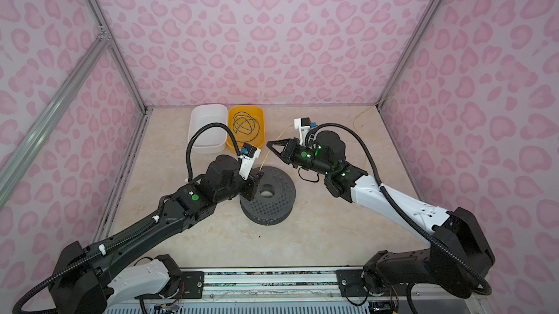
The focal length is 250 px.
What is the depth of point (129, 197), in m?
0.948
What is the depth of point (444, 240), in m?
0.411
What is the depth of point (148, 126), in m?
1.172
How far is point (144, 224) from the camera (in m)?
0.480
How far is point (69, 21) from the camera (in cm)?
78.6
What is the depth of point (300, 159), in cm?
68.6
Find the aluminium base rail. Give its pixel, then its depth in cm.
(255, 291), 74.1 cm
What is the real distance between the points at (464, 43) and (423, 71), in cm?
18.5
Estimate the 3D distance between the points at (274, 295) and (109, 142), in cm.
81.7
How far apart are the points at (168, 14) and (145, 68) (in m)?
0.283
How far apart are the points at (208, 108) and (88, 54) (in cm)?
49.4
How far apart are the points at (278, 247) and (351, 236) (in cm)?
25.6
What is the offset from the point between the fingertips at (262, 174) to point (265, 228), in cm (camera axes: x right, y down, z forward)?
1.6, 20.5, 9.9
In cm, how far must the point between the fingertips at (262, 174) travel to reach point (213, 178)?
23.2
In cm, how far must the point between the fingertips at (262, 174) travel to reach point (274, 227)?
23.3
